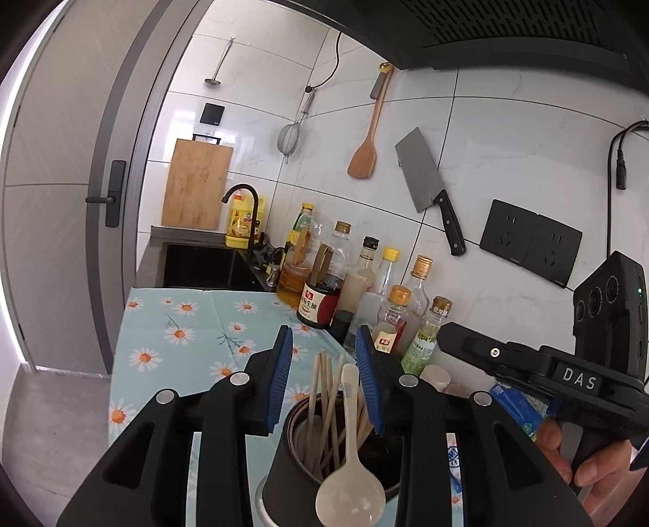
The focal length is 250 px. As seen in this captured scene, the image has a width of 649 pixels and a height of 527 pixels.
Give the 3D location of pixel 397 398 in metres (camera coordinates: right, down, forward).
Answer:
(0.025, 0.045, 0.078)

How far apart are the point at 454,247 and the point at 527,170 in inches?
7.75

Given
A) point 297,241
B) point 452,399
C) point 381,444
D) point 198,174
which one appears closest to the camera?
point 452,399

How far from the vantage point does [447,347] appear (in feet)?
0.451

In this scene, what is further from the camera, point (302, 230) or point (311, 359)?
point (302, 230)

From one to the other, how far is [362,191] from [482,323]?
16.96 inches

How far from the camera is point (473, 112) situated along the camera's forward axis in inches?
14.10

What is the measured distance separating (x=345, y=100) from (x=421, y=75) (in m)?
0.313

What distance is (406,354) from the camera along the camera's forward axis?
16.59 inches

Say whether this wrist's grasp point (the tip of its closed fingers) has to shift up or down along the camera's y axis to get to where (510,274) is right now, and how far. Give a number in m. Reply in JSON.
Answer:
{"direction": "up", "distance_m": 0.030}

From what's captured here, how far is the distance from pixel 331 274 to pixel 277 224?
546 mm

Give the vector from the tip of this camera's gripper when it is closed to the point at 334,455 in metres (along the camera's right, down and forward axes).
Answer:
(0.008, 0.133, 0.053)

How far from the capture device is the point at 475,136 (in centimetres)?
36.3

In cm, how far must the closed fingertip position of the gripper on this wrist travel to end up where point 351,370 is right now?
10.5

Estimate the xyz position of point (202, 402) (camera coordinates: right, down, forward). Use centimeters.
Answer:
(-4.3, 4.6, 7.1)

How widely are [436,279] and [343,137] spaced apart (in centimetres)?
52.6

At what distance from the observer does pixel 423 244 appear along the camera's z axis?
0.472m

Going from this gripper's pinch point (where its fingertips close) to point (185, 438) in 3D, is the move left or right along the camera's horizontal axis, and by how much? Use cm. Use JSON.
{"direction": "left", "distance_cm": 4.8}

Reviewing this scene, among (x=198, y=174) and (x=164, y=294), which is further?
(x=198, y=174)

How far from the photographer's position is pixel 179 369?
0.338m

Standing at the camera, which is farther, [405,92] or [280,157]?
[280,157]

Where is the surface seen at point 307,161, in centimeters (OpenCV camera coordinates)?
(-7.0, -40.6, 87.0)

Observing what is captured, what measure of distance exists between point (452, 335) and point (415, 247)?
0.374 m

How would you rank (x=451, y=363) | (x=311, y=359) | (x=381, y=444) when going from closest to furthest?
(x=381, y=444), (x=451, y=363), (x=311, y=359)

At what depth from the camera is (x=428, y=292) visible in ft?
1.489

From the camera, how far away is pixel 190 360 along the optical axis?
365mm

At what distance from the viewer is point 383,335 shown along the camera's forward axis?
40.9cm
